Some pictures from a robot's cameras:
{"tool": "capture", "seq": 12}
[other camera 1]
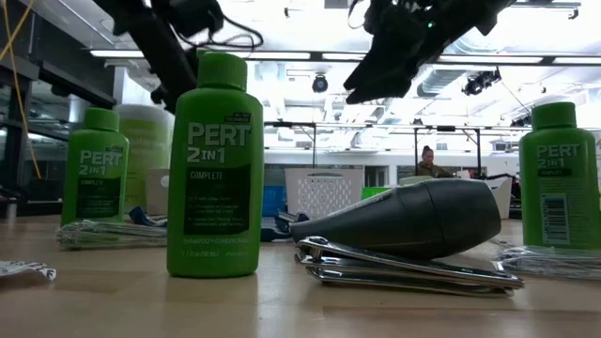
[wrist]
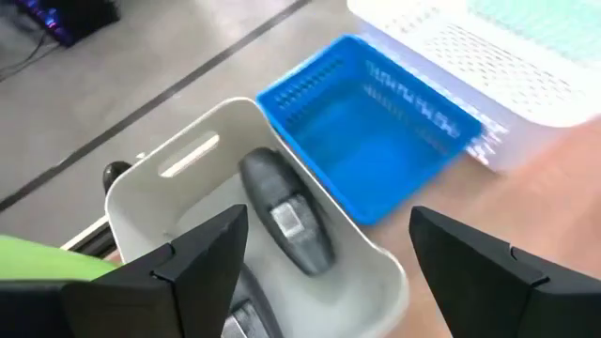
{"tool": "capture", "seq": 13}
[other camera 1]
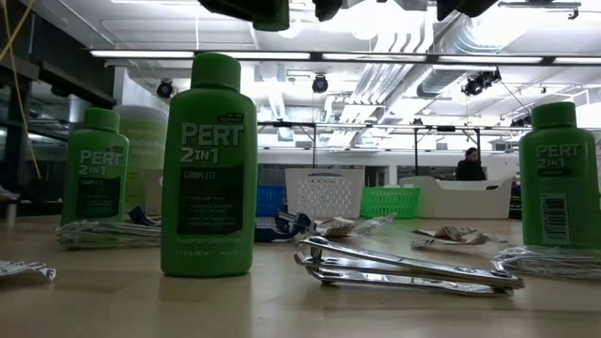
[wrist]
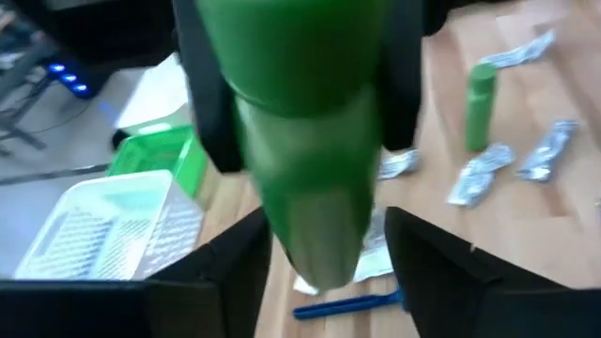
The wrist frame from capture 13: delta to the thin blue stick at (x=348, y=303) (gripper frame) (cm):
3 right; 16 down; 13 forward
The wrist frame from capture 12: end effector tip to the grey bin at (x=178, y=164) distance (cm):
20
